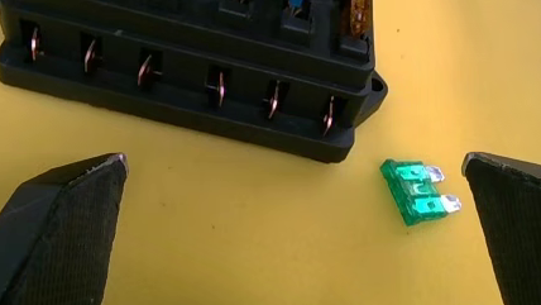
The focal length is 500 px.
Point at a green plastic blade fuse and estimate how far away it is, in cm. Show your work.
Location: (419, 190)
Edge pixels: (408, 161), (435, 219)
Size in the image = √((435 − 408)² + (219 − 161)²) = 64 px
Actual size ≈ 1.7 cm
Distance from the camera = focal length × actual size ÷ size in the image = 500 × 1.7 ÷ 64 = 13.3 cm
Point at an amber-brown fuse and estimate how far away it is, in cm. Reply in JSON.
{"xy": [359, 6], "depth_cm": 12.5}
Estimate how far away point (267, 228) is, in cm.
11.6
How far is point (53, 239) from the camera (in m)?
0.07
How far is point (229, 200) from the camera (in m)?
0.12
